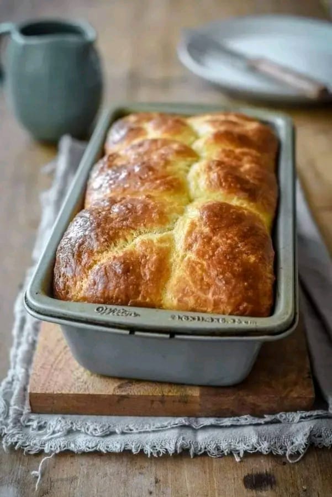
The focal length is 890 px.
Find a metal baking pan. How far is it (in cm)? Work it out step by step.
Pixel: (173, 328)
Edge pixels: (89, 368), (294, 174)
Span in the image = sqrt((294 - 89)**2 + (368 - 174)**2) = 282 px
Actual span ~ 16.2 cm
Distance from the camera = focal length * actual span / span in the image = 890 * 16.2 / 282 = 51.1 cm
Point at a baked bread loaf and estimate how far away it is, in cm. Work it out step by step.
Pixel: (176, 217)
Edge pixels: (58, 298), (277, 146)
Span in the image = sqrt((277 - 58)**2 + (298 - 146)**2) = 267 px
Actual span ~ 16.1 cm
Distance from the camera = focal length * actual span / span in the image = 890 * 16.1 / 267 = 53.7 cm
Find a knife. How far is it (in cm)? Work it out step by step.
Pixel: (258, 65)
Edge pixels: (183, 34), (331, 95)
Span in the image = sqrt((331 - 183)**2 + (95 - 34)**2) = 160 px
Actual span ~ 15.5 cm
Distance from the camera = focal length * actual span / span in the image = 890 * 15.5 / 160 = 86.2 cm
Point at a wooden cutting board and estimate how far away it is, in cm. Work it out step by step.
Pixel: (170, 400)
Edge pixels: (31, 384), (311, 386)
Span in the image = sqrt((311 - 31)**2 + (386 - 384)**2) = 280 px
Actual span ~ 17.0 cm
Distance from the camera = focal length * actual span / span in the image = 890 * 17.0 / 280 = 54.0 cm
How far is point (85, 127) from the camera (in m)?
0.805
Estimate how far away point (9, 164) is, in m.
0.790
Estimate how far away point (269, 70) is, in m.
0.858
